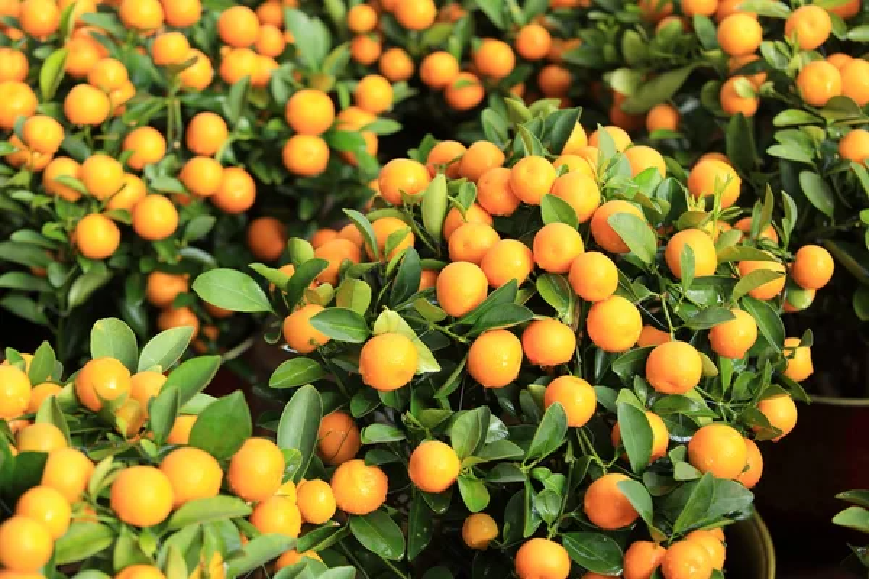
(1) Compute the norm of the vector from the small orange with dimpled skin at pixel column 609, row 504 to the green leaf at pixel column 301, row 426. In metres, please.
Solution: 0.21
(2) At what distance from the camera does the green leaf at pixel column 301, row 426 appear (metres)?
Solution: 1.07
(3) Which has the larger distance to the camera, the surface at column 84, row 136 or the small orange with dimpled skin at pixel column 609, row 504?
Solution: surface at column 84, row 136
